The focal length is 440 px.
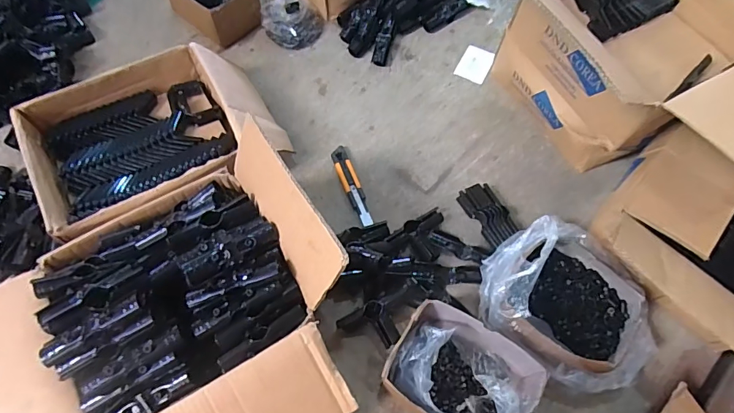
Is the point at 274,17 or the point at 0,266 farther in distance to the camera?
the point at 274,17

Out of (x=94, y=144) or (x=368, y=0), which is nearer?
(x=94, y=144)

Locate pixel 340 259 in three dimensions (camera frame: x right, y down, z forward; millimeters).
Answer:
(-33, 65, 539)

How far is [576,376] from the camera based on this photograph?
0.643m

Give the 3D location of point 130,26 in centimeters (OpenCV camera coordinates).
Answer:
(-56.1, -42.7, 105.7)

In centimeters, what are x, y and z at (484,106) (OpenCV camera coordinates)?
(25.0, -21.3, 95.6)

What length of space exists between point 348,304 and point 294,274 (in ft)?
0.520

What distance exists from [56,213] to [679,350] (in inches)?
40.76

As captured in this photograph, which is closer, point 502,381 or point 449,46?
point 502,381

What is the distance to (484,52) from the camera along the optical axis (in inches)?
40.01

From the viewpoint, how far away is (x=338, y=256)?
54.0 centimetres

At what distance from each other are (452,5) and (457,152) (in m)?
0.398

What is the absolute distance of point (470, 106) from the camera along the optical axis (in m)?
0.953

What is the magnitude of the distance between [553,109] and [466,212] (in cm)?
25.0

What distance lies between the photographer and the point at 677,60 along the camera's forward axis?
2.536 feet

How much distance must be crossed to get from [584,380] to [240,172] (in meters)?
0.600

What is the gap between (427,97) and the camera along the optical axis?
0.959 meters

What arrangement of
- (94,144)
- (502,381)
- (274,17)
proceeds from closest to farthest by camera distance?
(502,381) < (94,144) < (274,17)

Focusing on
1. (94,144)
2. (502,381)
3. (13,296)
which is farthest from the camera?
(94,144)

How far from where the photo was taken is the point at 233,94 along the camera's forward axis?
81.3 cm

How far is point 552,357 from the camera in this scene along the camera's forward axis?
0.649 meters

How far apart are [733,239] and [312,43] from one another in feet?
2.885

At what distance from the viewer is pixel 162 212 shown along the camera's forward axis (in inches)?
27.88
